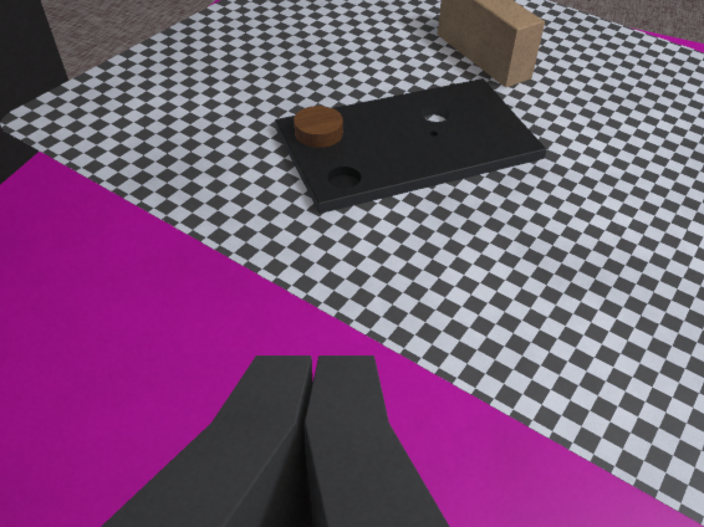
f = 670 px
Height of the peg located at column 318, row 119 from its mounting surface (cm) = 1.0
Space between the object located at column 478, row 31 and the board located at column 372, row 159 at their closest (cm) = 1.5
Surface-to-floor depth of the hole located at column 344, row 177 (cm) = 0.7
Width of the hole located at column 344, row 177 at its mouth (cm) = 2.0
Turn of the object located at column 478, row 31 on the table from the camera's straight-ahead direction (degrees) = 31
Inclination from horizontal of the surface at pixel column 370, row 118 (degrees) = 0
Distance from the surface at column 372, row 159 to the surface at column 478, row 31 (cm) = 14.9
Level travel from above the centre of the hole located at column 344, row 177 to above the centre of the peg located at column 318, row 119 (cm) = 4.6
